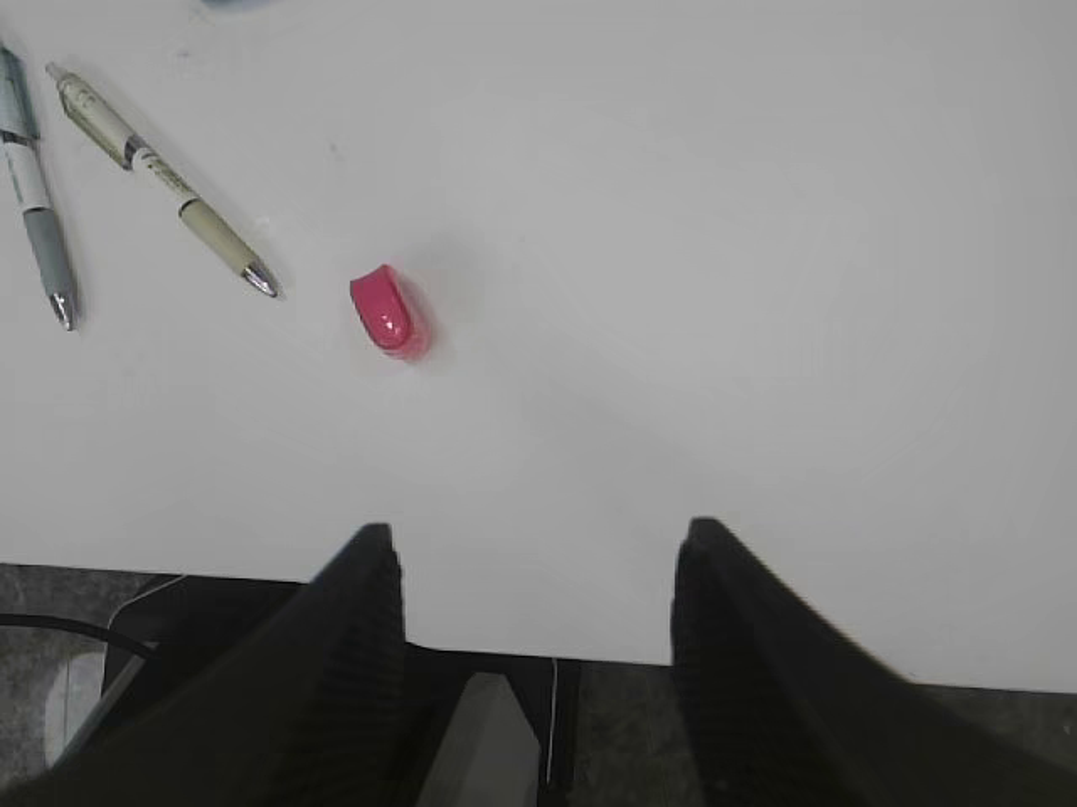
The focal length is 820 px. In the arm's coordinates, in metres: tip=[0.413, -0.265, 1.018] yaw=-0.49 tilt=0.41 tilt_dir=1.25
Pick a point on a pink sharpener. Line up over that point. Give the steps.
Pink sharpener: pixel (391, 315)
Where the gripper would land: (562, 418)
Gap right in the picture ≈ -0.068 m
Gap up in the picture ≈ 0.043 m
Picture right, in the arm's axes = (cos(yaw), sin(yaw)) = (cos(-0.49), sin(-0.49)) = (0.882, -0.471)
Picture up, in the arm's axes = (-sin(yaw), cos(yaw)) = (0.471, 0.882)
Move = gap right × picture right + gap up × picture up = -0.068 × (0.882, -0.471) + 0.043 × (0.471, 0.882) = (-0.040, 0.070) m
Goal = tip + move = (0.413, -0.265) + (-0.040, 0.070) = (0.373, -0.195) m
Length of the move = √((-0.040)² + 0.070²) = 0.081 m
Lined up before moving (within 0.02 m)? 0.081 ≥ 0.02, so no
